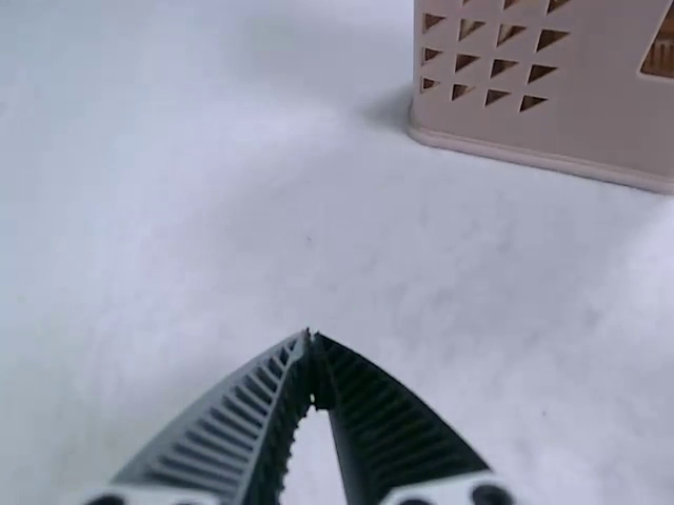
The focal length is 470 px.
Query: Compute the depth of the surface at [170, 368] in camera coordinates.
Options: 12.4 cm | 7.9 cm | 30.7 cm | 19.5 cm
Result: 19.5 cm
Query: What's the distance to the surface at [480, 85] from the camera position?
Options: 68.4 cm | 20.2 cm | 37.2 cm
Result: 20.2 cm
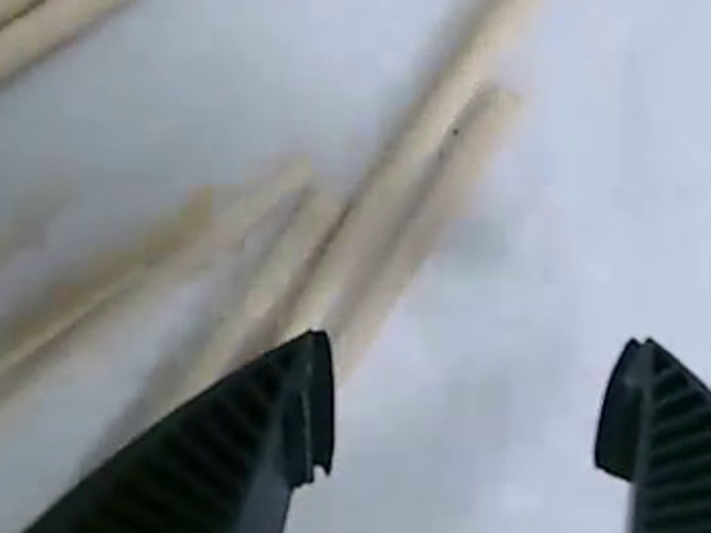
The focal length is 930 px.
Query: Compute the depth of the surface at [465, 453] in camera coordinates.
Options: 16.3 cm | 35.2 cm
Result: 16.3 cm
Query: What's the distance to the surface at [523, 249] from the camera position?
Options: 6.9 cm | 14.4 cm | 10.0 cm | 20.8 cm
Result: 14.4 cm
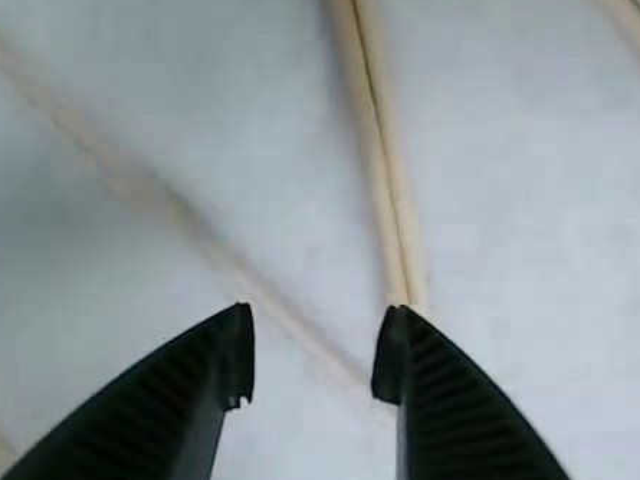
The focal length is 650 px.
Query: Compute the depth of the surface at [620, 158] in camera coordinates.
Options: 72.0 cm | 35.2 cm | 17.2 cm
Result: 17.2 cm
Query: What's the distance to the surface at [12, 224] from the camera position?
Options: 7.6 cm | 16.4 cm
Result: 16.4 cm
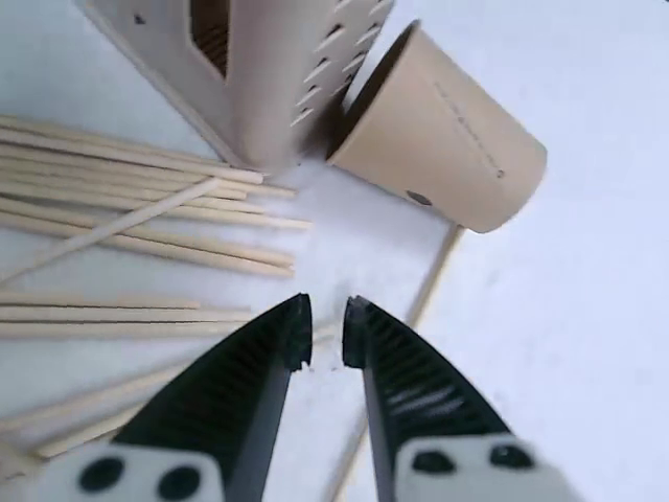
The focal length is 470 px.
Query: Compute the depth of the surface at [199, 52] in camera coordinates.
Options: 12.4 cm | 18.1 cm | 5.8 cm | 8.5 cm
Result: 18.1 cm
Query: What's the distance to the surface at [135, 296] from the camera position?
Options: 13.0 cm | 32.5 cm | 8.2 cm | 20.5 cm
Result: 20.5 cm
